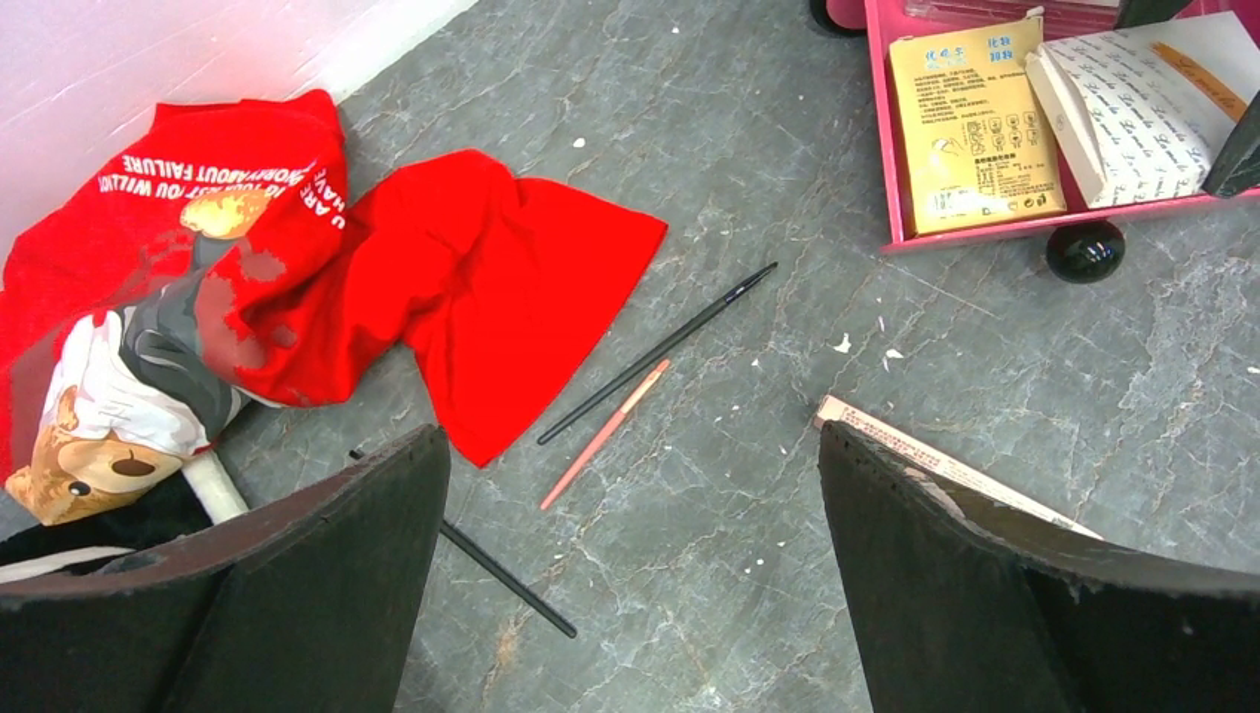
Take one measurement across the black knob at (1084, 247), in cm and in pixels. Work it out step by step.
Real size ≈ 2.7 cm
Edges: (1082, 223), (1089, 283)
Size in the image = √((1089 - 1082)² + (283 - 223)²) = 60 px
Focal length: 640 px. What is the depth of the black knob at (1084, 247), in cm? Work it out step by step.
Distance from the camera = focal length · real size / size in the image = 640 · 2.7 / 60 = 28.8 cm
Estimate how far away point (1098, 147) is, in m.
0.245
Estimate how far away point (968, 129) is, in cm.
28.1
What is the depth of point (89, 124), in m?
0.396
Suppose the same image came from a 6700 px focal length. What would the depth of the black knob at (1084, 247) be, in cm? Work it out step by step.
Distance from the camera = focal length · real size / size in the image = 6700 · 2.7 / 60 = 301.5 cm
